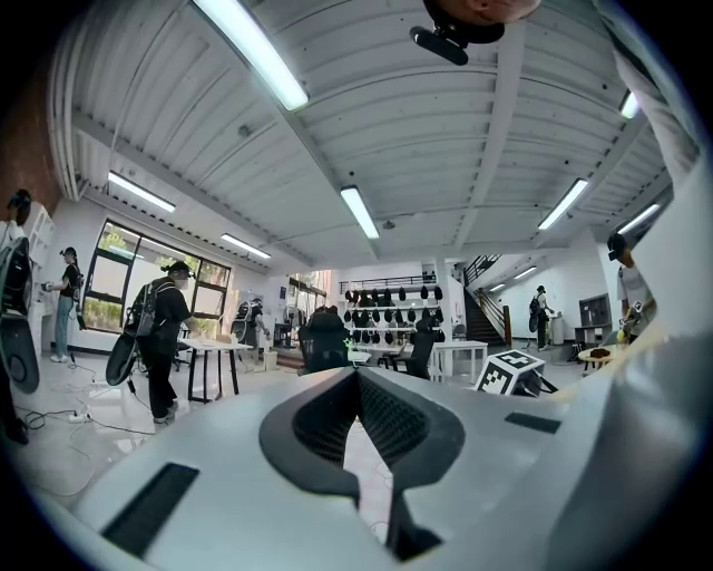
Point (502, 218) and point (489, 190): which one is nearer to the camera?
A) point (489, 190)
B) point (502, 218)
A

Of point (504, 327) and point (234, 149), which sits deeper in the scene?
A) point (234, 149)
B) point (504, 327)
B

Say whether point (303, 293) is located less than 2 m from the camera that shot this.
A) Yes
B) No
B

